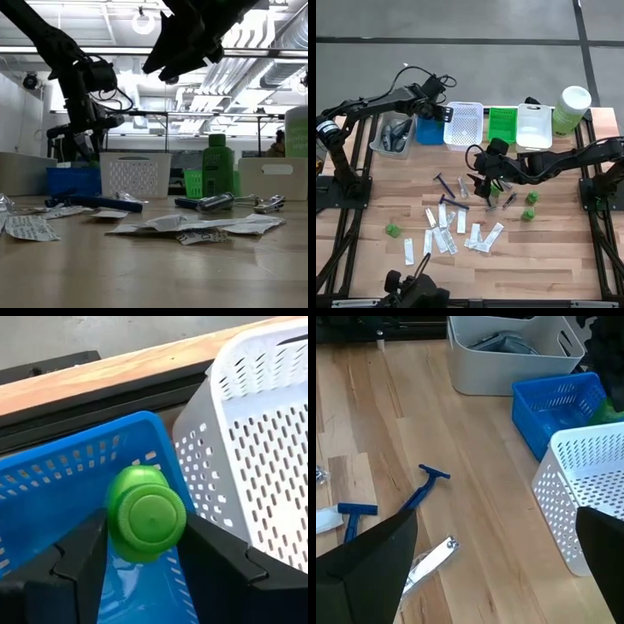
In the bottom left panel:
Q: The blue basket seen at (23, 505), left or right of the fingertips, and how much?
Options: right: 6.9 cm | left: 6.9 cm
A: left: 6.9 cm
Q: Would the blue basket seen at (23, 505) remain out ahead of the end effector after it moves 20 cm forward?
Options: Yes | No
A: No
